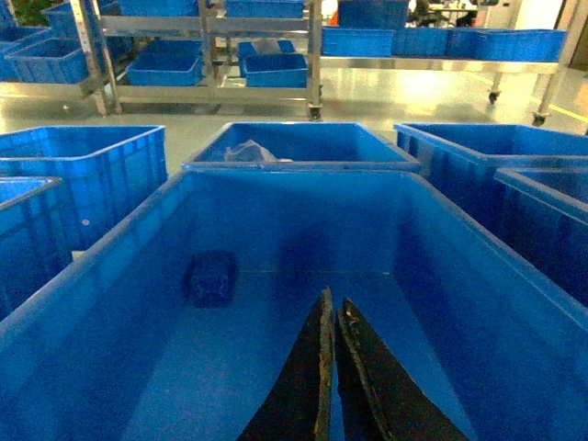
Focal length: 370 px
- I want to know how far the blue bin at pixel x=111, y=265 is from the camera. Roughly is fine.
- Roughly 28 centimetres.
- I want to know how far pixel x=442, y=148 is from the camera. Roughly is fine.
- Roughly 67 centimetres.
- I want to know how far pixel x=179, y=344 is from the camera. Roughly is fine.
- Roughly 41 centimetres.
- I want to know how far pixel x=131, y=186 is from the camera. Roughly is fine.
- Roughly 74 centimetres.
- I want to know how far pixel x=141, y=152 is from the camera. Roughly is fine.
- Roughly 79 centimetres.
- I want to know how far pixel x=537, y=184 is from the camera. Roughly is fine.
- Roughly 45 centimetres.
